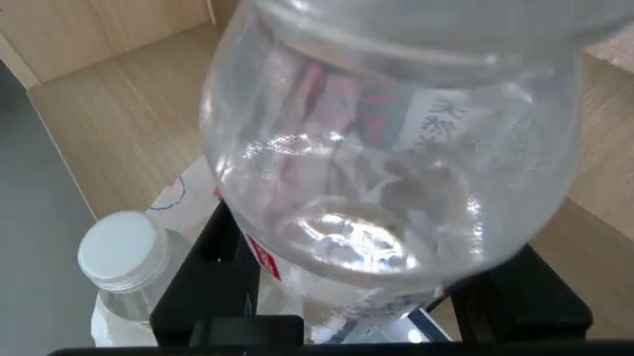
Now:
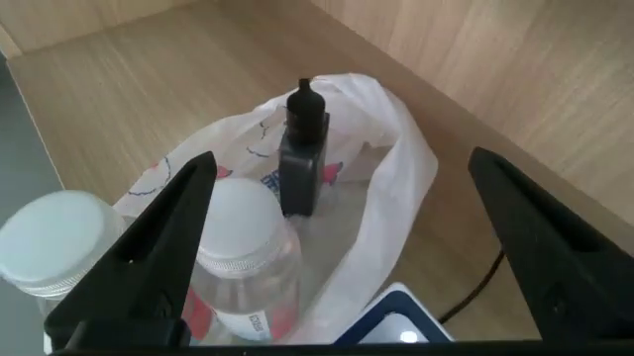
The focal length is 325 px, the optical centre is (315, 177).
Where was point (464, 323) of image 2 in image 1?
[449, 309]
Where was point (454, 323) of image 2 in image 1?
[440, 310]
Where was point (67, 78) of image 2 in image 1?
[83, 104]
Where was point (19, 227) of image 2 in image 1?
[92, 240]
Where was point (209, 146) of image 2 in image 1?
hidden
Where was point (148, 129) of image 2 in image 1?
[159, 148]
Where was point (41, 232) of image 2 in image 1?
[108, 243]
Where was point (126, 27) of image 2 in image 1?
[132, 53]
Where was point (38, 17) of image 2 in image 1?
[54, 50]
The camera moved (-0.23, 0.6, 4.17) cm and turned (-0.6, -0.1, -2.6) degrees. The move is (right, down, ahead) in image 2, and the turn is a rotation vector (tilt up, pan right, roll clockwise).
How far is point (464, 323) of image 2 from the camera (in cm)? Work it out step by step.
Same point in image 1: (449, 309)
Lens distortion: small
Corrected for the turn = (449, 309) rotated by (0.6, 0.1, 2.6) degrees = (443, 311)
Shift in x = 443 - 464 = -21 px
Pixels from centre = 443 - 315 = 128 px
Depth = (focal length · move right - pixels from centre · move ahead) / shift = (325 · (-0.23) - 128 · 4.17) / (-21) = (-74.75 - 533.76) / (-21) = -608.51 / (-21) = 29.0 cm
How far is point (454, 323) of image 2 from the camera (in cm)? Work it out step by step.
Same point in image 1: (440, 310)
Lens distortion: small
Corrected for the turn = (440, 310) rotated by (0.6, 0.1, 2.6) degrees = (434, 312)
Shift in x = 434 - 454 = -20 px
Pixels from centre = 434 - 315 = 119 px
Depth = (focal length · move right - pixels from centre · move ahead) / shift = (325 · (-0.23) - 119 · 4.17) / (-20) = (-74.75 - 496.23) / (-20) = -570.98 / (-20) = 28.5 cm
